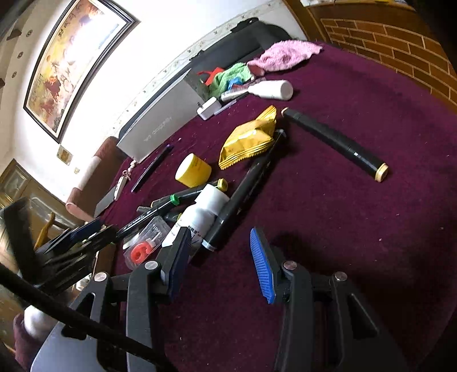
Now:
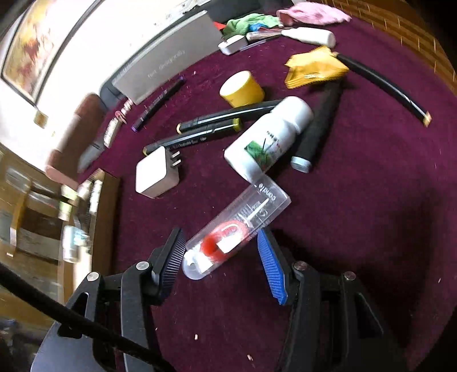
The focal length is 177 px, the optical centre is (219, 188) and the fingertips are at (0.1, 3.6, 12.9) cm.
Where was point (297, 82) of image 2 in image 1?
[228, 162]
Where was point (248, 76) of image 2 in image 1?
[191, 159]
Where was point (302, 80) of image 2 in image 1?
[232, 160]
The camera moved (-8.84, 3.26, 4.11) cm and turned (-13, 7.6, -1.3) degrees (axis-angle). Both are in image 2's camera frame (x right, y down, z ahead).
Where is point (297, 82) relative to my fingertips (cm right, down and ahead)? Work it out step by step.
Same point in image 1: (228, 162)
Lens distortion: too large to triangulate
Depth by eye: about 13.8 cm
Right of the camera: about 7.6 cm
Down from the camera: about -10.4 cm
From the fingertips = (right, down, depth) - fingertips = (7.6, -10.4, 13.8) - (0.1, 3.6, 12.9) = (7.5, -14.0, 0.9) cm
Between the fingers? no
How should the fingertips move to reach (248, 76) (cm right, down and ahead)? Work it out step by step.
Same point in image 1: (191, 159)
Lens distortion: significant, but it mostly cancels in the depth
With the camera's turn undone = (191, 159) rotated by (13, -7.6, 1.3) degrees = (165, 113)
Parallax in x = 165 - 248 = -83 px
Pixels from centre = 165 - 219 = -54 px
Depth = (focal length * move right - pixels from centre * move ahead) / parallax = (177 * (-8.84) - (-54) * 4.11) / (-83) = (-1564.68 - (-221.94)) / (-83) = -1342.74 / (-83) = 16.2 cm
Right of the camera: about 3.1 cm
Down from the camera: about -12.2 cm
From the fingertips = (right, down, depth) - fingertips = (3.1, -12.2, 16.2) - (0.1, 3.6, 12.9) = (3.0, -15.8, 3.3) cm
Between the fingers? no
